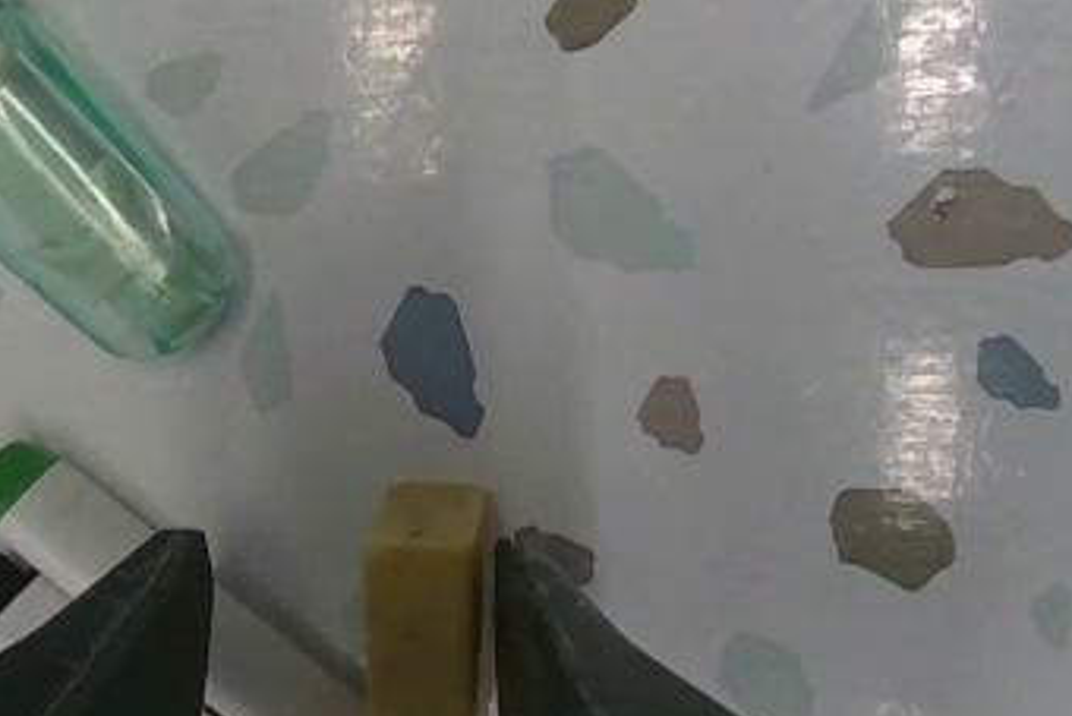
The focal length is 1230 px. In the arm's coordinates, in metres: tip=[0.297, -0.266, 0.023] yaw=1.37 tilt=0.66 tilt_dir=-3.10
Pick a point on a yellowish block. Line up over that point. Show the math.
Yellowish block: at (436, 525)
Where the gripper would land: (349, 563)
Gap right in the picture ~ 0.010 m
Gap up in the picture ~ 0.005 m
Picture right, in the arm's axes = (cos(yaw), sin(yaw)) = (cos(1.37), sin(1.37)) = (0.199, 0.980)
Picture up, in the arm's axes = (-sin(yaw), cos(yaw)) = (-0.980, 0.199)
Move = gap right * picture right + gap up * picture up = 0.010 * (0.199, 0.980) + 0.005 * (-0.980, 0.199) = (-0.003, 0.011) m
Target = tip + move = (0.297, -0.266) + (-0.003, 0.011) = (0.294, -0.255) m
Distance to move = sqrt((-0.003)**2 + 0.011**2) = 0.011 m
Lined up to begin with (within 0.02 m)? 0.011 < 0.02, so yes
